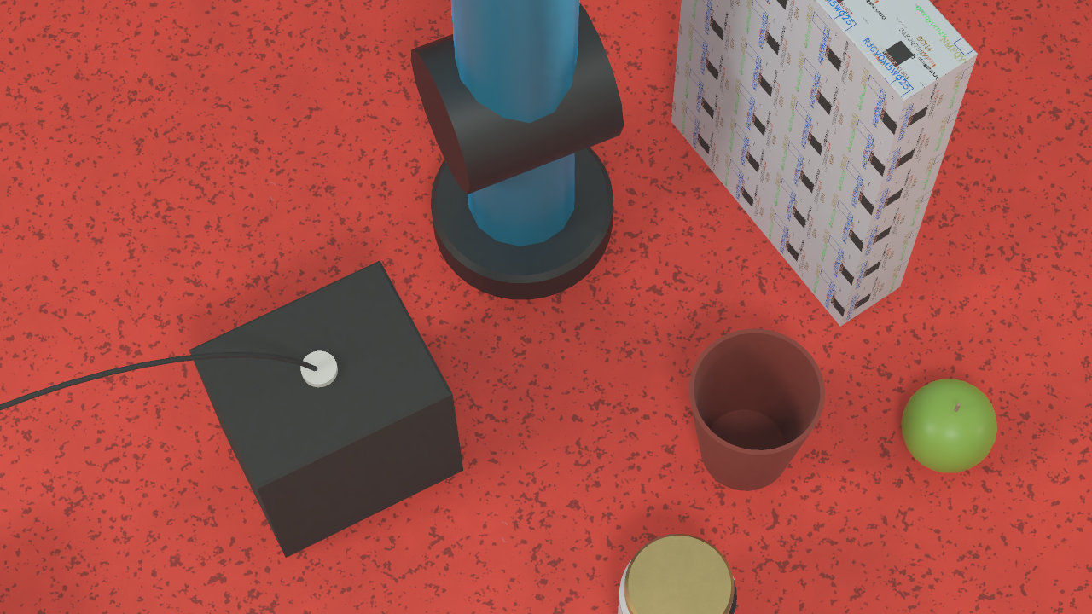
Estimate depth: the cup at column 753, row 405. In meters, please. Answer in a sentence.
The depth is 1.40 m.
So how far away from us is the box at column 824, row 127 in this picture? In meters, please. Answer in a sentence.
I'd estimate 1.27 m.
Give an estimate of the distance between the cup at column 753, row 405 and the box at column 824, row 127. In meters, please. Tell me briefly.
Somewhere around 0.22 m.
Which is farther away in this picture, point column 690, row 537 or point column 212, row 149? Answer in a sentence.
Point column 212, row 149 is the more distant one.
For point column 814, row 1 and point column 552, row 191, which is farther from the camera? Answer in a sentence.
Point column 552, row 191 is further.
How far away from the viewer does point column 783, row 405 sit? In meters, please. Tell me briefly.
Roughly 1.38 m.
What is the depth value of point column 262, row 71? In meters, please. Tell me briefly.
Somewhere near 1.53 m.
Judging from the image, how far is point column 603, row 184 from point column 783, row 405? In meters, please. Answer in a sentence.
I'd say 0.20 m.
